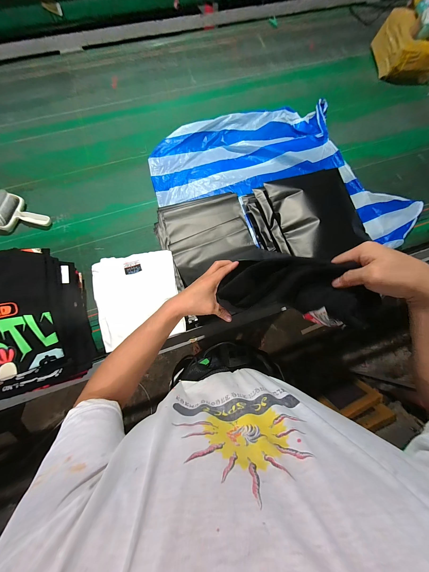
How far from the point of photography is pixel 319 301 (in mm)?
319

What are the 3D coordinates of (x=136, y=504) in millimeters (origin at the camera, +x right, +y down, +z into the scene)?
(-71, 200, 180)

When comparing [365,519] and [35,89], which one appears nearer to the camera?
[365,519]

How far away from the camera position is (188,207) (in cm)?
65.0

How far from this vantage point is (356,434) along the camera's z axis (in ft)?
0.918

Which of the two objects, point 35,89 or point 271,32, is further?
point 271,32

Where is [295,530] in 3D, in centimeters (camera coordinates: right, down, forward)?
(6.8, 20.7, 16.7)

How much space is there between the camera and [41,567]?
14.3 cm

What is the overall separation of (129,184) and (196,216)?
258 mm

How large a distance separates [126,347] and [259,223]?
487mm

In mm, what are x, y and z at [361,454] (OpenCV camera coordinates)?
(179, 206, 241)

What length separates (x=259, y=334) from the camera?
56.22 inches

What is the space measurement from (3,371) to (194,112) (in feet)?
3.288

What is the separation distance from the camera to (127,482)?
205mm

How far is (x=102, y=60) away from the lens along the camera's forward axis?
81.0cm

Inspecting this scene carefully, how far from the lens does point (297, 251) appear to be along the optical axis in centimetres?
51.9

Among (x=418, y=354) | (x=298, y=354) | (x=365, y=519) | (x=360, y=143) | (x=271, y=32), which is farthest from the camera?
(x=298, y=354)

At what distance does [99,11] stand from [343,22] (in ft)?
4.094

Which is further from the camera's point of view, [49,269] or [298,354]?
[298,354]

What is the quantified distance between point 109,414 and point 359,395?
137.9 cm

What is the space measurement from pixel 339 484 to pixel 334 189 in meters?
0.685

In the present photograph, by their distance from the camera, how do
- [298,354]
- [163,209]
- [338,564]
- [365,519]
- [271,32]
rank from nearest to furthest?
1. [338,564]
2. [365,519]
3. [163,209]
4. [271,32]
5. [298,354]

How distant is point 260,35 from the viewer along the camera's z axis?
855 mm
